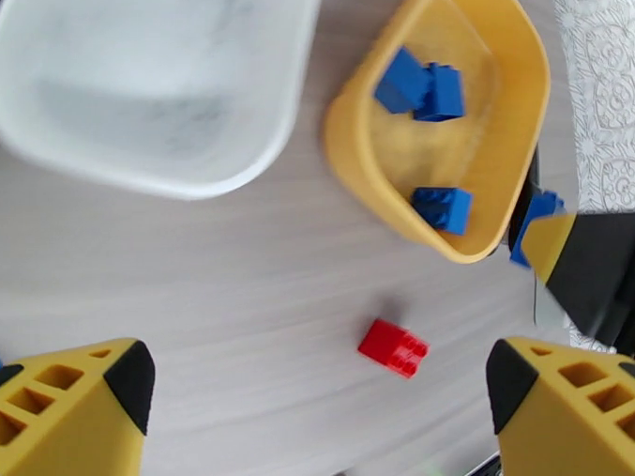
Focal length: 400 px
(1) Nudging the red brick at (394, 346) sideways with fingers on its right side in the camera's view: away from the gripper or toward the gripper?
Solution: toward the gripper
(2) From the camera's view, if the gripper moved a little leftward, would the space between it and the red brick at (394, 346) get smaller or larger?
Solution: larger
